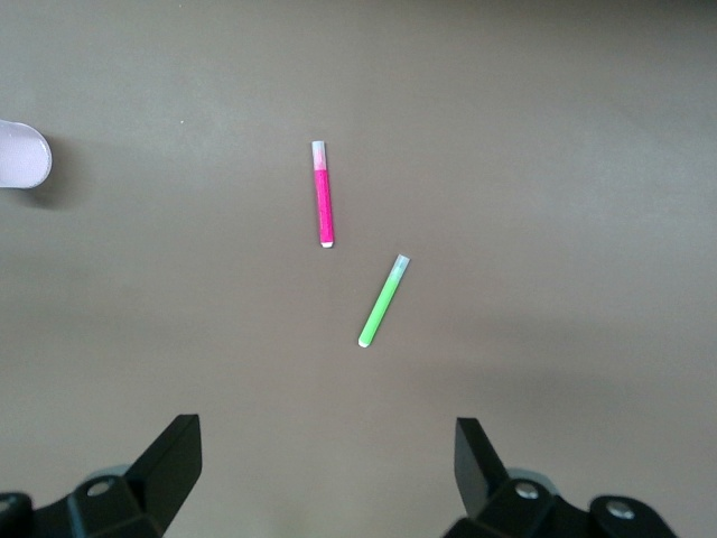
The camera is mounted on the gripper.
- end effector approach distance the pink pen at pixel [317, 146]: 39.6 centimetres.
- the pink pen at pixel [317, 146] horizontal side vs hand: Left.
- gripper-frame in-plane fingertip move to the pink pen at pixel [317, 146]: 4.0 centimetres to the left / 16.9 centimetres up.
